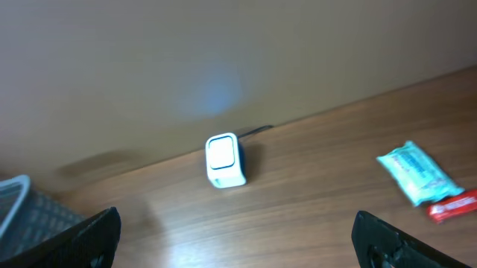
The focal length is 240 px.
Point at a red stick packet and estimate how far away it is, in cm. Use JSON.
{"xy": [459, 205], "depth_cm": 41.7}
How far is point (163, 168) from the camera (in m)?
0.791
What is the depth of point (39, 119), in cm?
62.5
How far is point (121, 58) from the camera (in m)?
0.500
